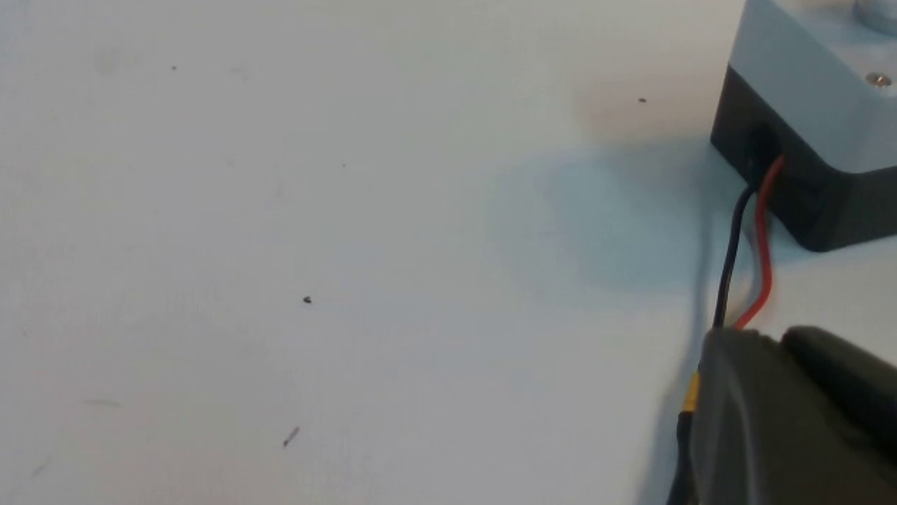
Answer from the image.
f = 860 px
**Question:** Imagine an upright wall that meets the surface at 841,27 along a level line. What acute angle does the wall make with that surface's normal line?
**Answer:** 2°

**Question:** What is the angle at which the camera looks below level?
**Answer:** 45°

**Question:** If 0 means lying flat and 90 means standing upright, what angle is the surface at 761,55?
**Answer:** 88°

